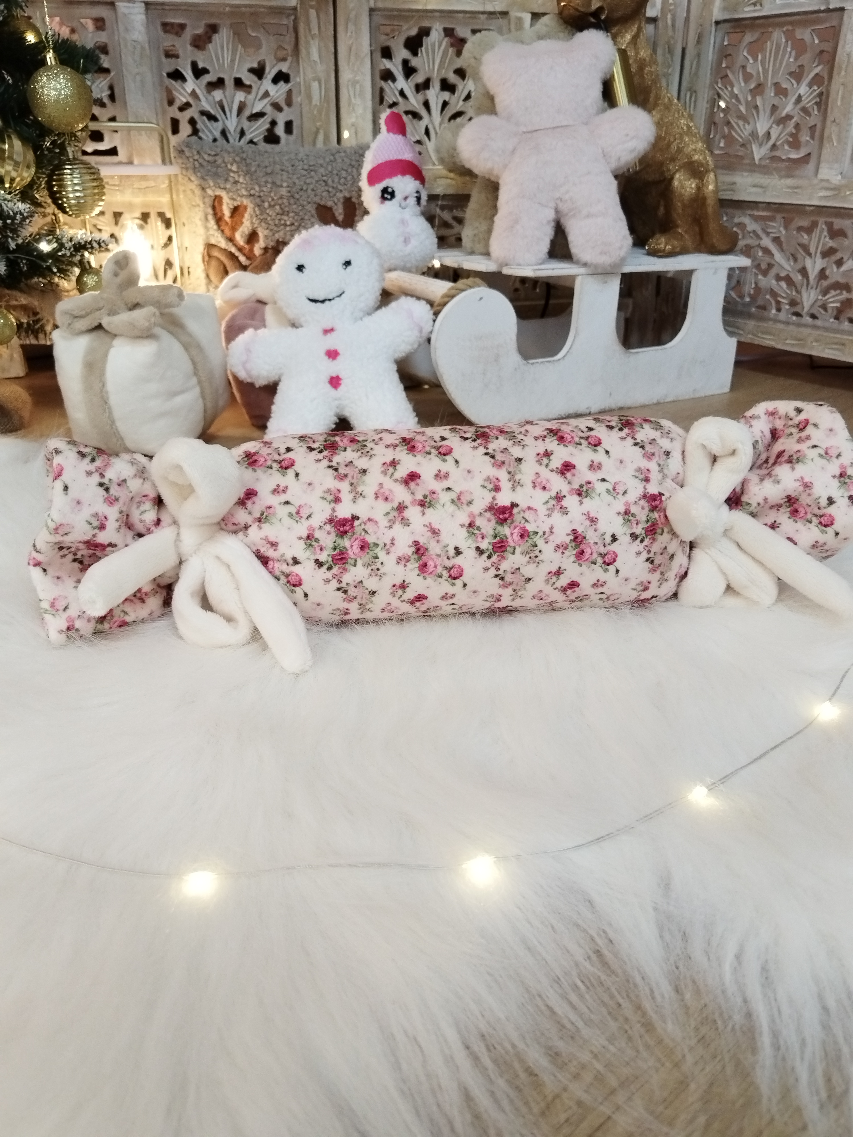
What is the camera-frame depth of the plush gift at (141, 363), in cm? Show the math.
Edges: (125, 249), (125, 452)
Real span across the line of sight ≈ 20.3 cm
Span in pixels = 452 - 249 = 203 px
Focal length ≈ 850 px
Depth = focal length × real span / span in pixels = 850 × 20.3 / 203 = 85.0 cm
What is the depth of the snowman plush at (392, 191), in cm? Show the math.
Edges: (388, 111), (418, 272)
Real span across the line of sight ≈ 19.0 cm
Span in pixels = √((418 - 388)² + (272 - 111)²) = 164 px
Depth = focal length × real span / span in pixels = 850 × 19.0 / 164 = 98.5 cm
